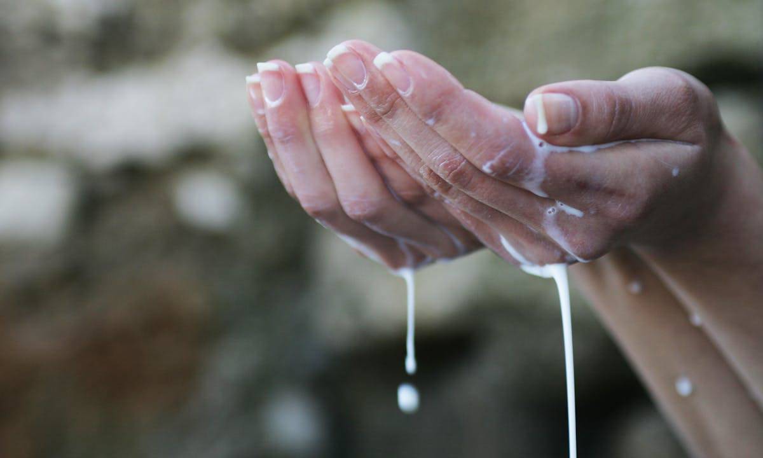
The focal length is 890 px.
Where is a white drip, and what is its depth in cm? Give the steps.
Pixel: (411, 317)
Opposite edges: (408, 267), (411, 374)
Size in pixels = √((411 − 408)² + (374 − 267)²) = 107 px
Physical size ≈ 3.5 cm
Depth = focal length × physical size / size in pixels = 890 × 3.5 / 107 = 29.1 cm
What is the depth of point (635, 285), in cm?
29.6
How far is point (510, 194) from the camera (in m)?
0.209
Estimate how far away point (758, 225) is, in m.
0.246
